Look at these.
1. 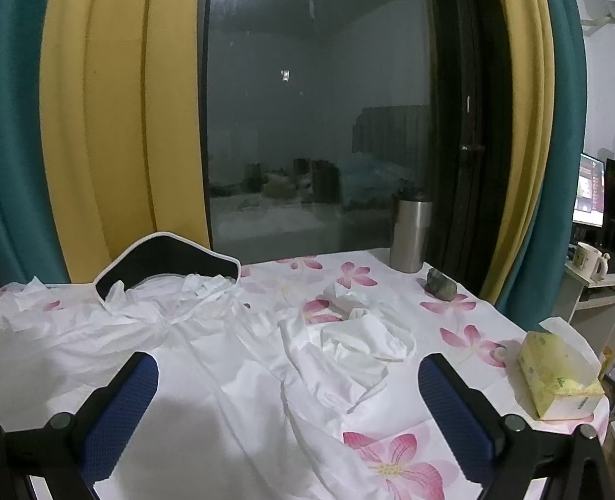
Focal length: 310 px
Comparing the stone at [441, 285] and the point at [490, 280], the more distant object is the point at [490, 280].
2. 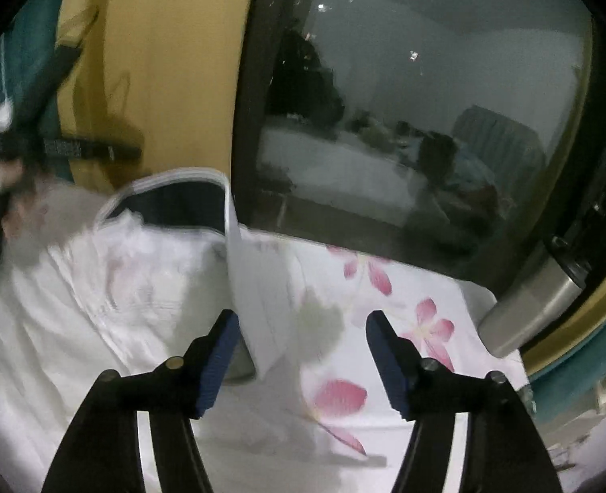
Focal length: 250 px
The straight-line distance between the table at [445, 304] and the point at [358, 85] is 0.41m.
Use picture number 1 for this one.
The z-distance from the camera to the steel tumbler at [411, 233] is 0.56m.
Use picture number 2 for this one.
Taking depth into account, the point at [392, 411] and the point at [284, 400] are 0.10m apart.
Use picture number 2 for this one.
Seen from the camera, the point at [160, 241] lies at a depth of 0.27m.
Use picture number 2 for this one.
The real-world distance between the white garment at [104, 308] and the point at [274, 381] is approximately 0.19m.
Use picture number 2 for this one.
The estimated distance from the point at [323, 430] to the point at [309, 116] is 0.48m.
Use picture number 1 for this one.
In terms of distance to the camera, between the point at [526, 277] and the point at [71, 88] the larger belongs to the point at [526, 277].
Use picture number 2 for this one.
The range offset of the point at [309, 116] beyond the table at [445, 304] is 0.14m.
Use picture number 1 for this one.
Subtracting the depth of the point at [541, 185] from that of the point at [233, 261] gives -0.17m.
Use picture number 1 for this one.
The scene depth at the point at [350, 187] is 0.98m.
